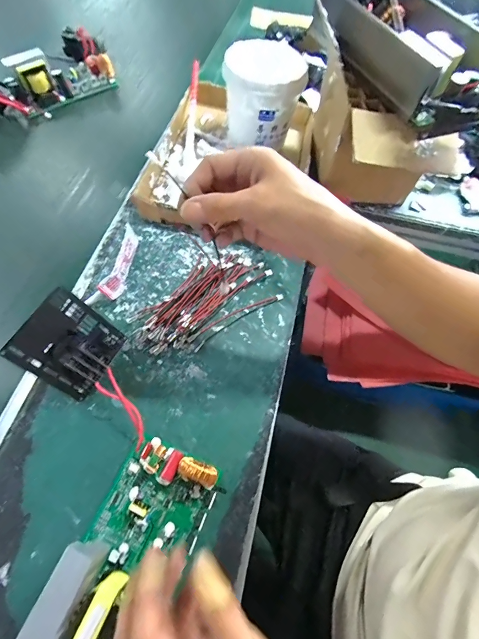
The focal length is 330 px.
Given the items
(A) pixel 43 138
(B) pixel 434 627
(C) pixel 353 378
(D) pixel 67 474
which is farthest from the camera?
(C) pixel 353 378

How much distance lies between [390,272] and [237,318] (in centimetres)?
19.7

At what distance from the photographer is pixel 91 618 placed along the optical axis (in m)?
0.247

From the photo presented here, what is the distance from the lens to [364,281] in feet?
0.953

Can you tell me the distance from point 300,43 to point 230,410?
0.717 meters

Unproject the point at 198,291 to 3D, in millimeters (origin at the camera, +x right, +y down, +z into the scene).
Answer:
(-54, -37, 435)

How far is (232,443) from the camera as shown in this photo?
0.355 meters

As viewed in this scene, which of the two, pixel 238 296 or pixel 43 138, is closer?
pixel 238 296

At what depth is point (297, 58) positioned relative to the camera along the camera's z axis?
1.687 ft

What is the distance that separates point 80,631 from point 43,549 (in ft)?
0.302

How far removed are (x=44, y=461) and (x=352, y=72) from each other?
60.1 cm

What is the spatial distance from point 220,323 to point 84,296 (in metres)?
0.179

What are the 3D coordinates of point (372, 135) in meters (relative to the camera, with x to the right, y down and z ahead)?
(0.160, -0.222, 0.402)

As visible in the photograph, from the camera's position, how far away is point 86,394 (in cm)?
36.9

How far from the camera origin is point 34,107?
623 millimetres

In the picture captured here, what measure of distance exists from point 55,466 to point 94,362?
0.111 meters

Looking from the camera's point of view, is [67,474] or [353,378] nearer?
[67,474]

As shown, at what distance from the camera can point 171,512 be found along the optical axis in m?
0.321

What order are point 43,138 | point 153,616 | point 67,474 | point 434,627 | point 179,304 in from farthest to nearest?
point 43,138
point 179,304
point 67,474
point 434,627
point 153,616

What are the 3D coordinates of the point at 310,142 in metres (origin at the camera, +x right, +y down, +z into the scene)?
(0.123, -0.305, 0.573)

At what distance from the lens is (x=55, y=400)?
36.7cm

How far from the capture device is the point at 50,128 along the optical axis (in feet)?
2.010

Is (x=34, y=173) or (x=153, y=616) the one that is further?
(x=34, y=173)
